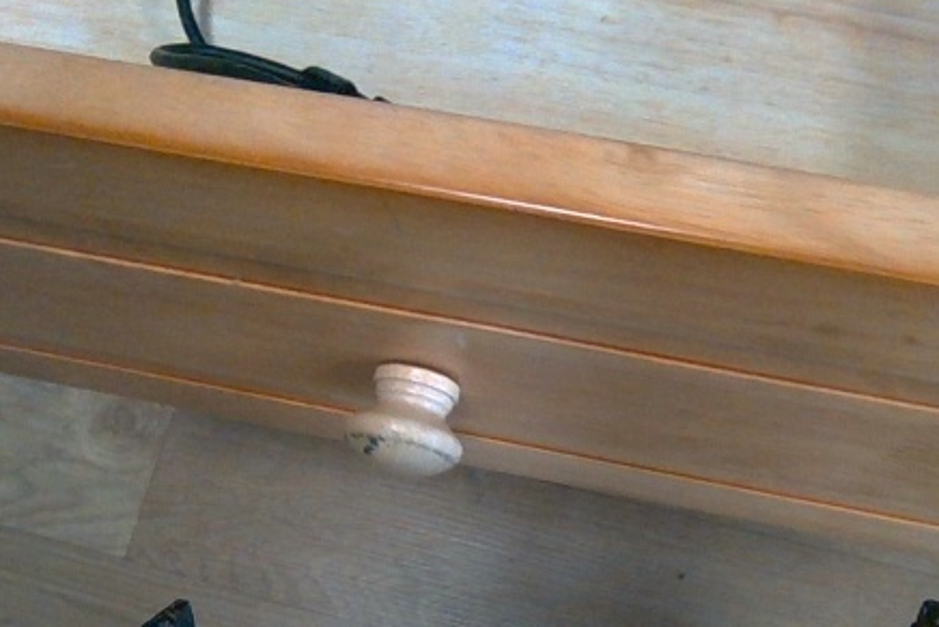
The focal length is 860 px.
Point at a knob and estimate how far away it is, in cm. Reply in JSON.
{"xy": [403, 432], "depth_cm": 16.9}
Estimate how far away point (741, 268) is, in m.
0.117
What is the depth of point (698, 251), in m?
0.115
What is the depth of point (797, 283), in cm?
11.7
